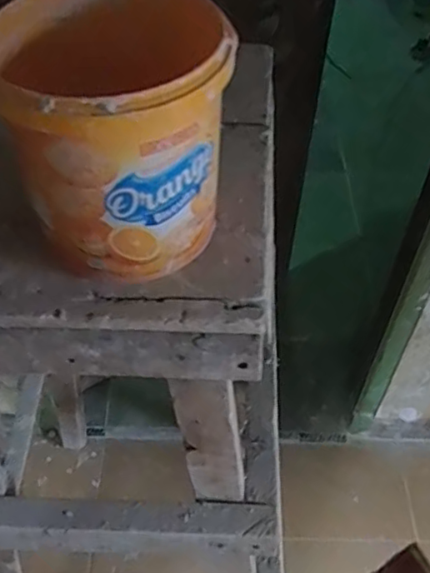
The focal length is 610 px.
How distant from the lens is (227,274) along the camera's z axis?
0.482 m

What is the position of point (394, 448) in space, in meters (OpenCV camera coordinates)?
(0.464, 0.420, 1.561)

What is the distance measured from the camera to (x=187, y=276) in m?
0.481

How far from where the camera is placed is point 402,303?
1.225 metres

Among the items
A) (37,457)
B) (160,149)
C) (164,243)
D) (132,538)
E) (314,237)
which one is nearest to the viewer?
(160,149)

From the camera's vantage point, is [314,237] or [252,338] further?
[314,237]

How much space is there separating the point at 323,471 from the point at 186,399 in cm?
105.6

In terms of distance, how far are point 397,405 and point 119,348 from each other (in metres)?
1.150

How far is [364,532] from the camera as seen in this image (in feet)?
4.742

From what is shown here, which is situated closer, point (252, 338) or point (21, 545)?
point (252, 338)

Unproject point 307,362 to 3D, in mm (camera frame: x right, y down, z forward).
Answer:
(261, 218, 1723)

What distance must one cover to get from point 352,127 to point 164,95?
211.2 centimetres

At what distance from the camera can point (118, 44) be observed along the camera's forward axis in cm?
45.2

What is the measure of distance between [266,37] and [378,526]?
1.137 meters

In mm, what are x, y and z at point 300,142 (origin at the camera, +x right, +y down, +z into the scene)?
(204, -345, 1495)

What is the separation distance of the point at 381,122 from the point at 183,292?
7.089ft

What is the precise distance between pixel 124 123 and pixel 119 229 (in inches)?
3.40

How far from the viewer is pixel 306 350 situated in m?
1.781

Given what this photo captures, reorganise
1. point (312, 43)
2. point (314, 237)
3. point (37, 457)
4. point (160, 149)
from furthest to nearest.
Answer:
1. point (314, 237)
2. point (37, 457)
3. point (312, 43)
4. point (160, 149)

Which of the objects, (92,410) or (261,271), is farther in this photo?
(92,410)

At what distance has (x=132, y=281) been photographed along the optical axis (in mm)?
468

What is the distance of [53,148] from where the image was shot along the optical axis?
376mm

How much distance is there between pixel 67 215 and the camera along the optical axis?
42.8cm
